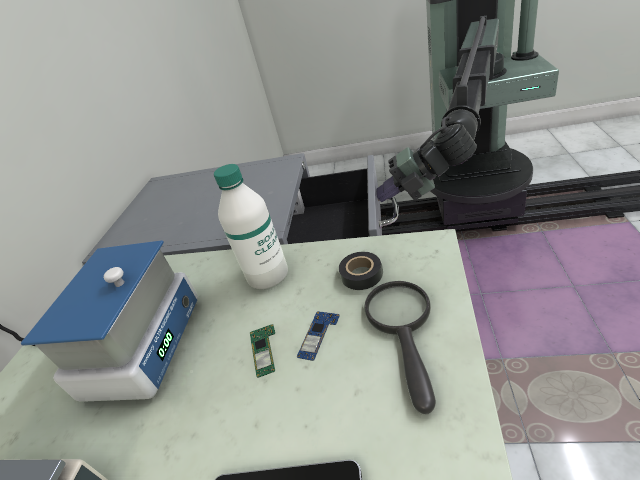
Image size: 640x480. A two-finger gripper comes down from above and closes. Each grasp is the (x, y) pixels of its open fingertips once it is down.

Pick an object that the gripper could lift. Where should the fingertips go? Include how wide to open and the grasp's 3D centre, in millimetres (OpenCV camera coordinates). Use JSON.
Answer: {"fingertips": [[363, 321], [435, 318]], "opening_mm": 90, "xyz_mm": [100, 102, 504]}

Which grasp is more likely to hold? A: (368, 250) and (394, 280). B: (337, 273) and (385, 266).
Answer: B

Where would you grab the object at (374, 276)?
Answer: [[334, 278], [388, 267]]

